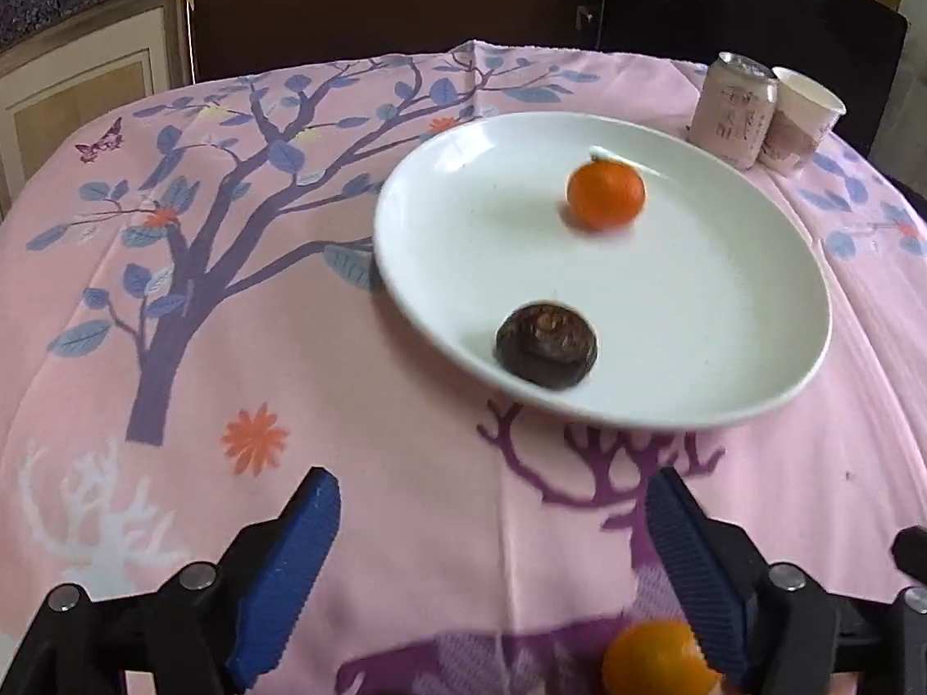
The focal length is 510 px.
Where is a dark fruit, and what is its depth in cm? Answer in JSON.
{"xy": [546, 345], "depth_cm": 20.6}
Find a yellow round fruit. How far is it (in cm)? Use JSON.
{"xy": [655, 670], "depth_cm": 12.9}
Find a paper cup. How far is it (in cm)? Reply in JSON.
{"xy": [810, 108], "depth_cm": 32.2}
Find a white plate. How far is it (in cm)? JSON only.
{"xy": [705, 305], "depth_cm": 26.5}
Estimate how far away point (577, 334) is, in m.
0.209
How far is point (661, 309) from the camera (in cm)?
26.0
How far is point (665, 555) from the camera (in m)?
0.102
